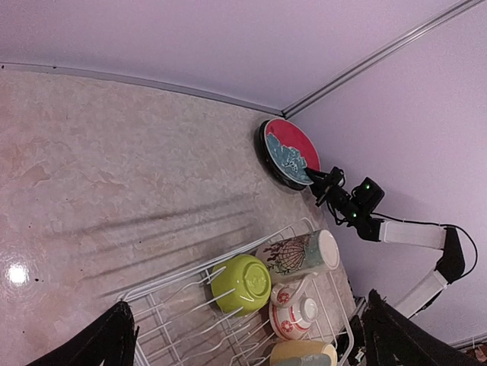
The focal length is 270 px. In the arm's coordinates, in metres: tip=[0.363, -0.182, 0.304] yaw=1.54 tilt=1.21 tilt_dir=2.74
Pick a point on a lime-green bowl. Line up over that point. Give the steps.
Lime-green bowl: at (246, 274)
Where the gripper would land: (86, 321)
Offset right in the image ≈ 0.212 m
Offset up in the image ≈ 0.101 m
Image right, in the arm's axes = (cos(yaw), sin(yaw)) = (cos(1.54), sin(1.54)) = (0.031, 1.000)
Image up, in the arm's axes = (-sin(yaw), cos(yaw)) = (-1.000, 0.031)
Move = offset right · image right + offset up · image up = 0.212 · (0.031, 1.000) + 0.101 · (-1.000, 0.031) = (-0.094, 0.215) m
Target = tip + move = (0.363, -0.182) + (-0.094, 0.215) = (0.269, 0.033) m
Distance to move = √((-0.094)² + 0.215²) = 0.235 m
Already lined up (within 0.02 m)? 0.235 ≥ 0.02, so no
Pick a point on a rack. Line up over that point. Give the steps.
Rack: at (185, 329)
Where the gripper would land: (86, 321)
Offset right in the image ≈ 0.153 m
Offset up in the image ≈ 0.013 m (measured in the arm's xy plane; from this camera angle, the point appears below the landing spot)
Image right, in the arm's axes = (cos(yaw), sin(yaw)) = (cos(1.54), sin(1.54)) = (0.031, 1.000)
Image up, in the arm's axes = (-sin(yaw), cos(yaw)) = (-1.000, 0.031)
Move = offset right · image right + offset up · image up = 0.153 · (0.031, 1.000) + 0.013 · (-1.000, 0.031) = (-0.008, 0.153) m
Target = tip + move = (0.363, -0.182) + (-0.008, 0.153) = (0.355, -0.029) m
Distance to move = √((-0.008)² + 0.153²) = 0.153 m
Already lined up (within 0.02 m)? 0.153 ≥ 0.02, so no
